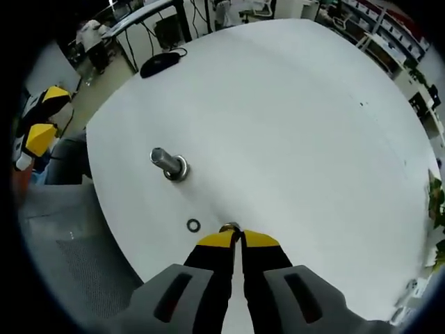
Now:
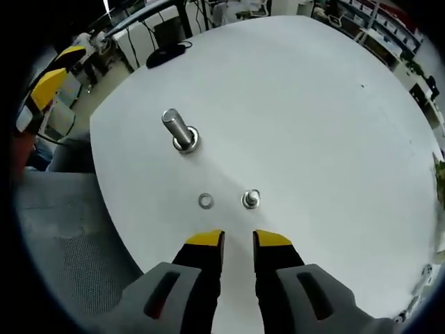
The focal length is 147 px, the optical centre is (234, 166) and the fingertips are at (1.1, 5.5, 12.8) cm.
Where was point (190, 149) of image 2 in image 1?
[181, 177]
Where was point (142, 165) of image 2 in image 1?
[136, 188]
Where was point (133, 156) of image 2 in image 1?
[128, 177]
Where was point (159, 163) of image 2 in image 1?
[152, 187]
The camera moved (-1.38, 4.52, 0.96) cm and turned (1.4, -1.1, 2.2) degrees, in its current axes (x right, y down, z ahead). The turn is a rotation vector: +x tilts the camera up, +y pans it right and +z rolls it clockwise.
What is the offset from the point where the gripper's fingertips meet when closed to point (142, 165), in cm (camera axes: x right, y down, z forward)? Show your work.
Match in image 1: (136, 188)
Lens distortion: too large to triangulate
Depth ≈ 19.0 cm
Right of the camera ≈ -14.0 cm
Down from the camera ≈ -0.1 cm
Offset = (right, down, depth) - fingertips = (-14.0, -0.1, 19.0) - (1.1, 5.5, 12.8) = (-15.1, -5.6, 6.2) cm
Between the fingers? no
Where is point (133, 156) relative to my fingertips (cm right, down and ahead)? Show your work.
Match in image 1: (128, 177)
Lens distortion: too large to triangulate
Depth ≈ 19.6 cm
Right of the camera ≈ -16.4 cm
Down from the camera ≈ -1.6 cm
Offset = (right, down, depth) - fingertips = (-16.4, -1.6, 19.6) - (1.1, 5.5, 12.8) = (-17.5, -7.1, 6.8) cm
Between the fingers? no
